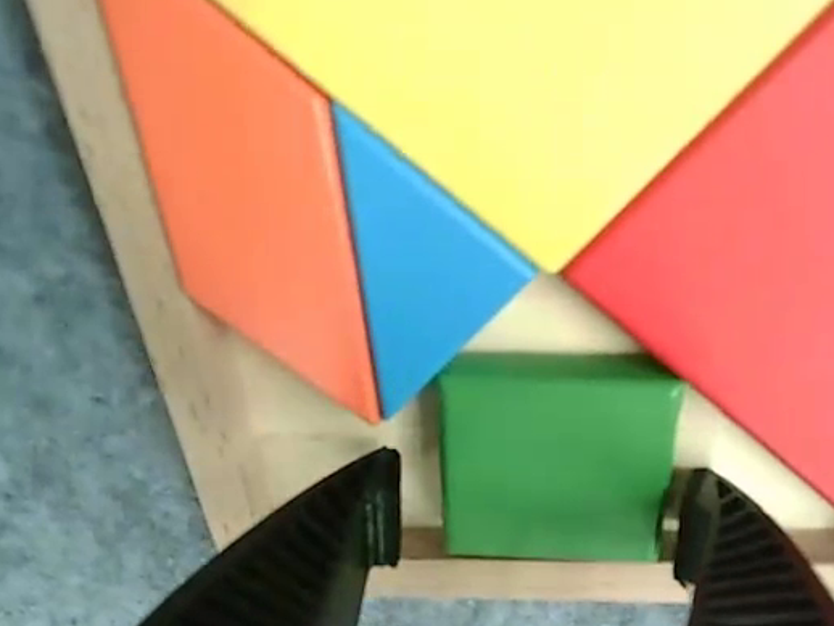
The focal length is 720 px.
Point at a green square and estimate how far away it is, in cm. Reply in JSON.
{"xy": [557, 453], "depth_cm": 10.7}
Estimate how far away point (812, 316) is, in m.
0.092
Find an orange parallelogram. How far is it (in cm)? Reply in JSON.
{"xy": [243, 203], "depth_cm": 9.4}
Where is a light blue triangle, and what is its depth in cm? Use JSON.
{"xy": [422, 267], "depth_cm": 9.5}
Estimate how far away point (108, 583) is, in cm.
14.7
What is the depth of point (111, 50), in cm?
9.0
